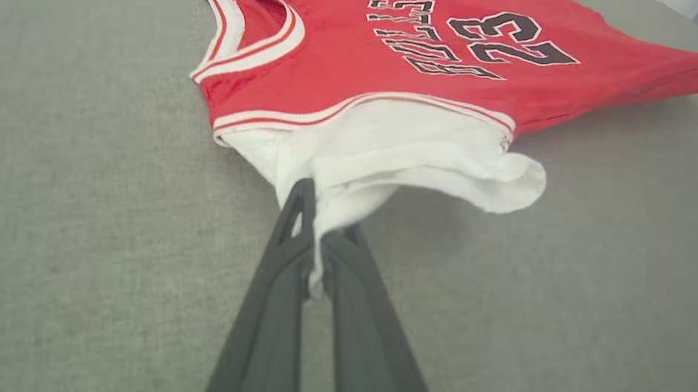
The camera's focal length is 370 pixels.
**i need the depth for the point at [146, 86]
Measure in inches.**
9.1 inches

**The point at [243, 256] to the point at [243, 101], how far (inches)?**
3.9 inches

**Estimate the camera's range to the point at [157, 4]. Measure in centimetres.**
29.5 centimetres

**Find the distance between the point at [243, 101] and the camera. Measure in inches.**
8.7 inches

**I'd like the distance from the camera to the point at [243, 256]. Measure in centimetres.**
18.1 centimetres

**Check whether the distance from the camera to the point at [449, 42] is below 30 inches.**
yep

